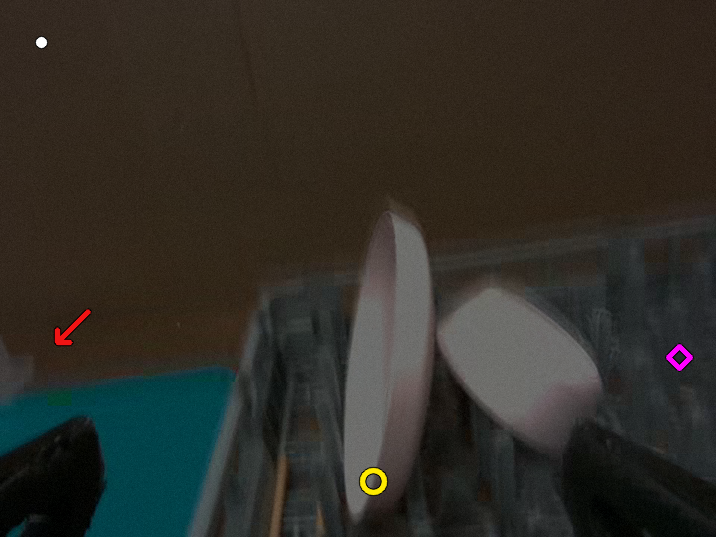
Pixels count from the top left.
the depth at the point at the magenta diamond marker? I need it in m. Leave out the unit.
0.385
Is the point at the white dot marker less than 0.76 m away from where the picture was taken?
yes
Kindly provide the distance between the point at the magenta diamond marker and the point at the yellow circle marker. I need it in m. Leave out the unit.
0.282
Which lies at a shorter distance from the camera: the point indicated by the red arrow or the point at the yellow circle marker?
point at the yellow circle marker
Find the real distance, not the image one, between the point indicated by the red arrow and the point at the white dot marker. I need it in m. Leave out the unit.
0.389
